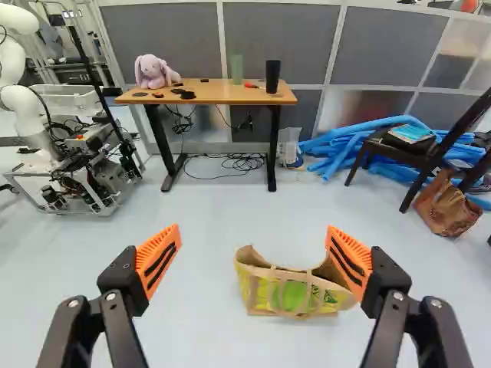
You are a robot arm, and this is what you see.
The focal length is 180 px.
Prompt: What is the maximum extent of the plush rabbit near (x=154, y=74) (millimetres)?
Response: 248 millimetres.

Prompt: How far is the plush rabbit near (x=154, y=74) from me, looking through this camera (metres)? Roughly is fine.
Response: 1.13 metres.

